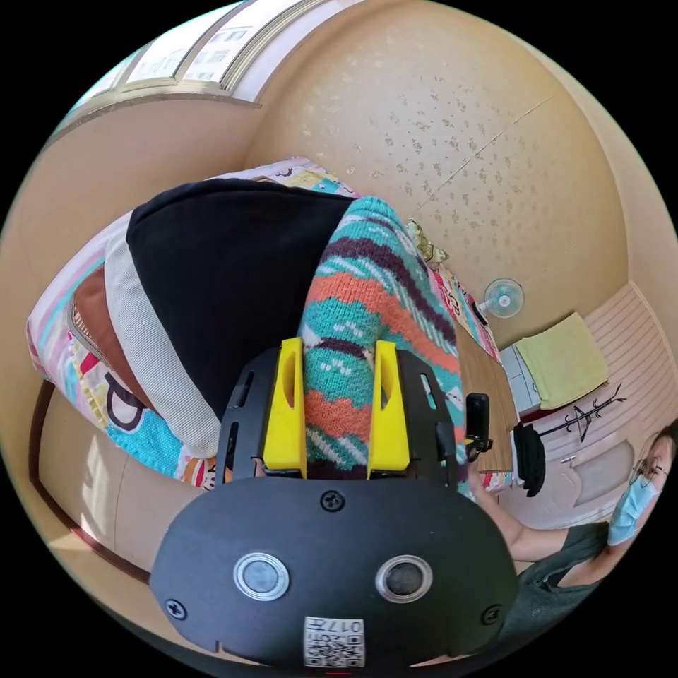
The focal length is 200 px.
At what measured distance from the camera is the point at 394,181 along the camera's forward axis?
47.21 inches

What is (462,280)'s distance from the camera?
5.568 ft

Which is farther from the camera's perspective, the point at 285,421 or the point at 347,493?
the point at 285,421

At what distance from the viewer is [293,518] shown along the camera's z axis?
1.61 inches

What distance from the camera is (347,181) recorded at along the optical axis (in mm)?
1247

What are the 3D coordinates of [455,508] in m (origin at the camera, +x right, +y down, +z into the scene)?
(0.034, 0.049, 0.042)

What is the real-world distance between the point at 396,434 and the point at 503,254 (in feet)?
7.19

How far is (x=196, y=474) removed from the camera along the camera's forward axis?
199 mm

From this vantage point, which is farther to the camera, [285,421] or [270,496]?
[285,421]

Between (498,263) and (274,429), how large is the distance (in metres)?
2.23

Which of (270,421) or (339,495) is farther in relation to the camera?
(270,421)

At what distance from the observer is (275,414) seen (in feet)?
0.25

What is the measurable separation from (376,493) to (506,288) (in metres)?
2.04

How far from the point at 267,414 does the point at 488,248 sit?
6.949 feet

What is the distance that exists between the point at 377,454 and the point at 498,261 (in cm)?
220.4

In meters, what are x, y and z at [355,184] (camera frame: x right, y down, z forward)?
(0.098, -1.261, 1.257)

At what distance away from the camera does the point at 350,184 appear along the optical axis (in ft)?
4.13

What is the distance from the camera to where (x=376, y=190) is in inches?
50.09

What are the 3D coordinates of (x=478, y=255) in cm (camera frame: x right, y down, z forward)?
(125.9, -84.0, 148.5)

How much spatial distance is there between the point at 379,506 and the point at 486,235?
6.792 ft

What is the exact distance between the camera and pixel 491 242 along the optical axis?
1.36 metres
